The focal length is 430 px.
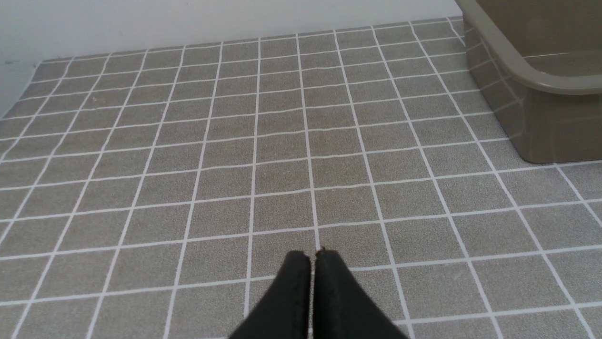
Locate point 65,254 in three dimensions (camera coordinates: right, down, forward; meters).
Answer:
(-0.161, 0.058, 0.296)

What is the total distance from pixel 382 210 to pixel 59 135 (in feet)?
0.998

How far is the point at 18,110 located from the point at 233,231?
29.6 centimetres

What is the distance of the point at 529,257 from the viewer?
0.270 metres

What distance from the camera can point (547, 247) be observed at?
0.275 m

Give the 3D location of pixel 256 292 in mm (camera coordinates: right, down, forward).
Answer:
(-27, 75, 264)

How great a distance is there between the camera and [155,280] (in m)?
0.276

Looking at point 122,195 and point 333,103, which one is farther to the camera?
point 333,103

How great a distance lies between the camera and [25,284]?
279 mm

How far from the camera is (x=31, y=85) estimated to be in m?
0.482

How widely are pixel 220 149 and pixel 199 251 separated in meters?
0.110

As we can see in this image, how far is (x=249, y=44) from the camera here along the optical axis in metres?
0.526

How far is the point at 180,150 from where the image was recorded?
0.376 metres

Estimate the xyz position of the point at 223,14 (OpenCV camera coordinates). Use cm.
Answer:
(-9.3, -18.7, 52.2)

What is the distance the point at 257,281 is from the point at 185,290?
45 millimetres

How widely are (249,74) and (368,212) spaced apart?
0.235 meters

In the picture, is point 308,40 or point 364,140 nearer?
point 364,140

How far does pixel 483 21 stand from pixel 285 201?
0.201 m

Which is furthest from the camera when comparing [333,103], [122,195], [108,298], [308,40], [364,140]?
[308,40]

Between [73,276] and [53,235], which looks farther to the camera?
[53,235]

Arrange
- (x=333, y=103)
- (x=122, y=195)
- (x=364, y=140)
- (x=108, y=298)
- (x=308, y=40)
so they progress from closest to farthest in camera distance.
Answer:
1. (x=108, y=298)
2. (x=122, y=195)
3. (x=364, y=140)
4. (x=333, y=103)
5. (x=308, y=40)

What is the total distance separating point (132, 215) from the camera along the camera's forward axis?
12.60 inches

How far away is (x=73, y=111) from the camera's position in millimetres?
434
